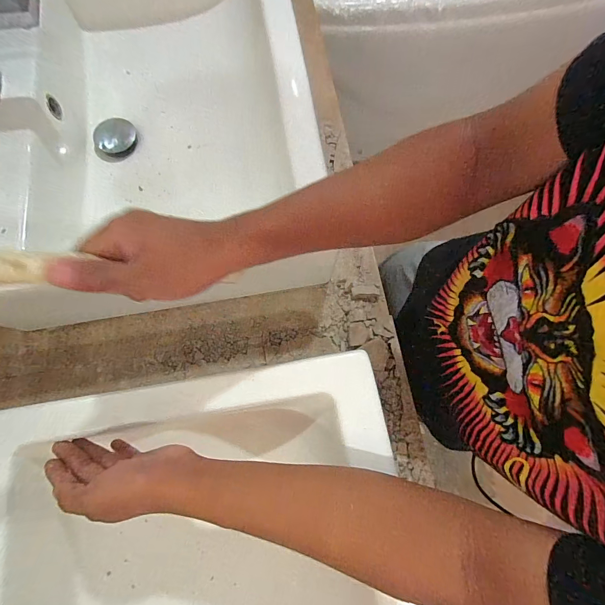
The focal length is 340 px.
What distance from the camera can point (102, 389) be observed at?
0.486 m

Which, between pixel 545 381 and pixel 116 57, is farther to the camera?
pixel 116 57

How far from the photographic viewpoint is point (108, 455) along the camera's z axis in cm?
33.1

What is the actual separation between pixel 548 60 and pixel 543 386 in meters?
1.399

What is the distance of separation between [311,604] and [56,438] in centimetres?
30.3

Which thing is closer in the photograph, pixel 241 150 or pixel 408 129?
pixel 241 150

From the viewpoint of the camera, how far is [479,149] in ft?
0.796

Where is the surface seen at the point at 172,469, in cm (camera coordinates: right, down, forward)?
(-10.6, 13.5, 27.4)

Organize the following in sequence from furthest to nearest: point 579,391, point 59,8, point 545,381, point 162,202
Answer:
1. point 59,8
2. point 162,202
3. point 545,381
4. point 579,391

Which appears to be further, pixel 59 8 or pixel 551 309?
pixel 59 8

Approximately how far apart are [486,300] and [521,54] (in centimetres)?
126.4

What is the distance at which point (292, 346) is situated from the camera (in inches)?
19.84

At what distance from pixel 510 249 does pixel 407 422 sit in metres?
0.289

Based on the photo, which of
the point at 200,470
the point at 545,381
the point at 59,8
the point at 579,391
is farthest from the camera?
the point at 59,8

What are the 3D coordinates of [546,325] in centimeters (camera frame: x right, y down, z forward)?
(18.3, 1.7, 25.3)

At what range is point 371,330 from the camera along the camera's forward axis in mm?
513

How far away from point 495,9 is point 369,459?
130.6cm

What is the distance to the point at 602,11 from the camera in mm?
1046

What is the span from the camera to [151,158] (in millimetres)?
546

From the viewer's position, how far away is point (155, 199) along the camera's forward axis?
1.699 feet

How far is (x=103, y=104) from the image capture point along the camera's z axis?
0.577m

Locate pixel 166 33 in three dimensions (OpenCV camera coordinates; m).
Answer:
(-0.237, -0.466, 0.586)

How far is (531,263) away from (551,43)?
1.325m
